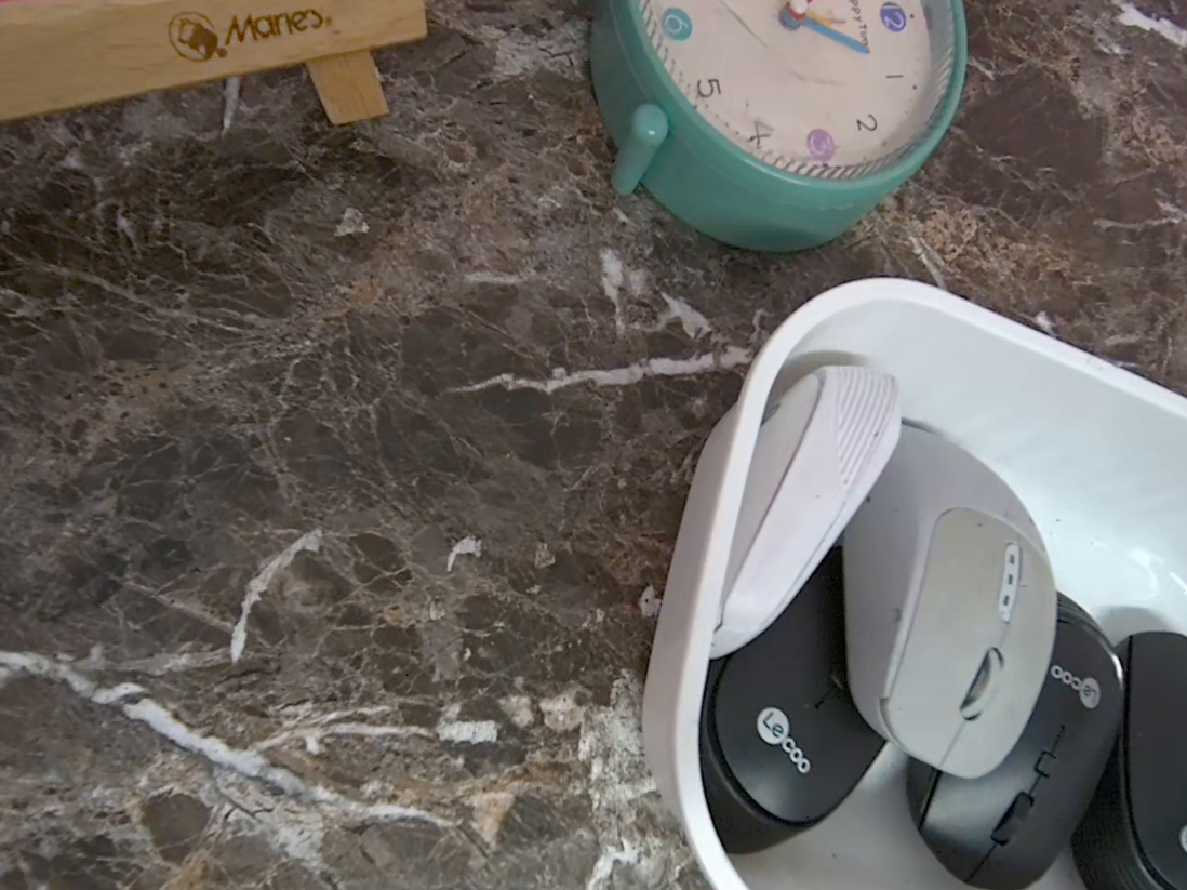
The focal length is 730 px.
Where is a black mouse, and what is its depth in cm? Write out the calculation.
Position in the image: (999, 821)
Edges: (939, 858), (1118, 660)
Size in the image = sqrt((1118 - 939)^2 + (858 - 660)^2) = 267 px
Physical size ≈ 8.6 cm
Distance from the camera = focal length * physical size / size in the image = 730 * 8.6 / 267 = 23.5 cm
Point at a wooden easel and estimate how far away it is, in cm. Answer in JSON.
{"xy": [34, 45], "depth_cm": 15.7}
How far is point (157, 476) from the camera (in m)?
0.203
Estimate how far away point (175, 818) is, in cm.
19.5
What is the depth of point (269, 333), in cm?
21.5
